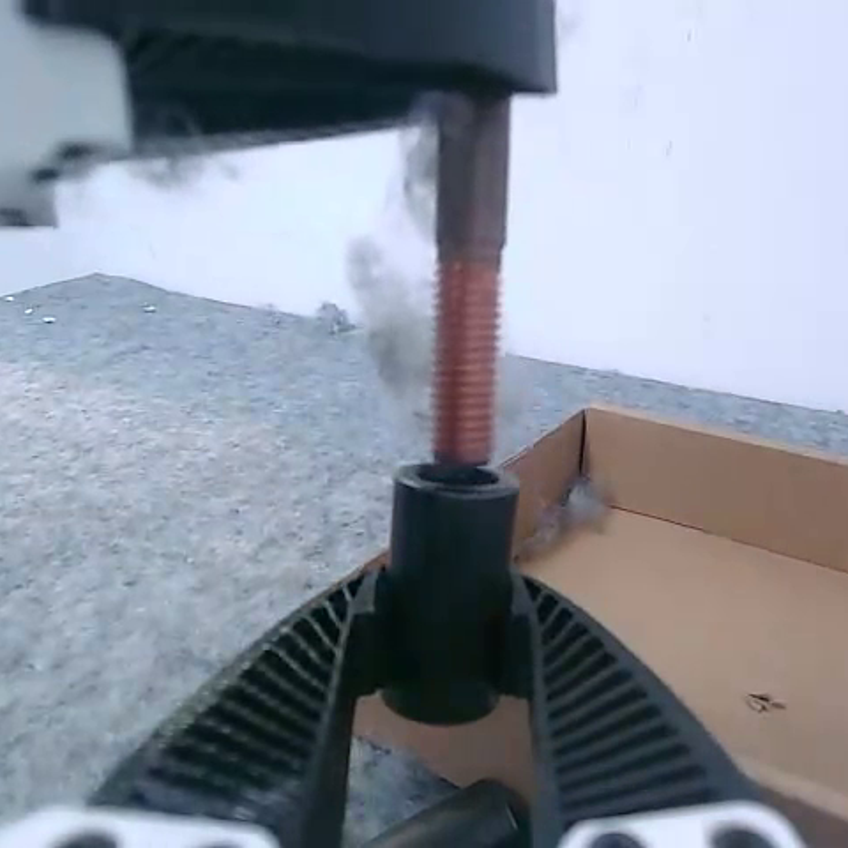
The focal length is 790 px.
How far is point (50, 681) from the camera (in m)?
0.232
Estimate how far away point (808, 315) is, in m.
0.402
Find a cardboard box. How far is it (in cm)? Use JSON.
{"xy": [840, 610], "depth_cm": 26.1}
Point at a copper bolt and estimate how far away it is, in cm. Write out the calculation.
Pixel: (470, 124)
Edges: (468, 465), (474, 99)
Apparent span = sqrt((474 - 468)**2 + (465 - 99)**2) = 366 px
Real span ~ 4.9 cm
Distance = focal length * real span / apparent span = 790 * 4.9 / 366 = 10.6 cm
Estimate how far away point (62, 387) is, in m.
0.437
